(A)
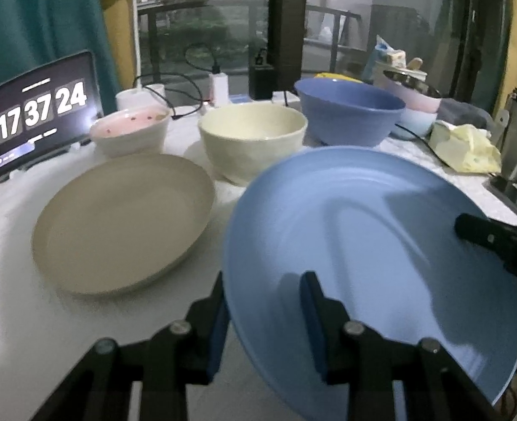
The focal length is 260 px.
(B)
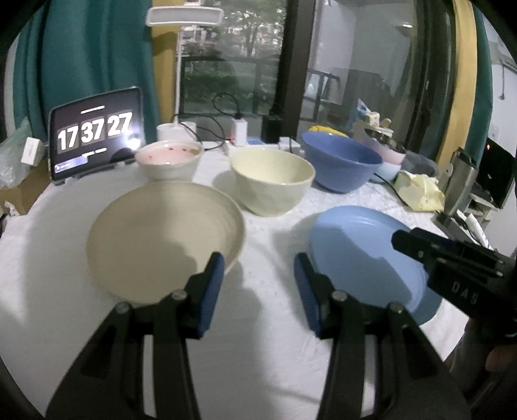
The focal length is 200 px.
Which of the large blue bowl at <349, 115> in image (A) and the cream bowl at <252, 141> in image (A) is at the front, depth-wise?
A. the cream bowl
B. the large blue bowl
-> A
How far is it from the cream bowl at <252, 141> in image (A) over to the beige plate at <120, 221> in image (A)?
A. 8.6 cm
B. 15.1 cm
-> B
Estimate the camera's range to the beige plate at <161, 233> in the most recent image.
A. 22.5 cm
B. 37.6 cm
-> A
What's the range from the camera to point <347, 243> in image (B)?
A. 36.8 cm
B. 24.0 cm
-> B
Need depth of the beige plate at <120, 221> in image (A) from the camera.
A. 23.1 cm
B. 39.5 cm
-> A
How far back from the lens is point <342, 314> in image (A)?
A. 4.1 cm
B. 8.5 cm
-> B
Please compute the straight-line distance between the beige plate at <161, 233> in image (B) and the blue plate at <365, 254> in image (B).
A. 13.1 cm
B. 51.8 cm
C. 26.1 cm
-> C
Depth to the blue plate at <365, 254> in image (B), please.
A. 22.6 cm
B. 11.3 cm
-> A
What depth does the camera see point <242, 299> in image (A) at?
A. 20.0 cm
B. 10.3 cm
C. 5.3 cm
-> B
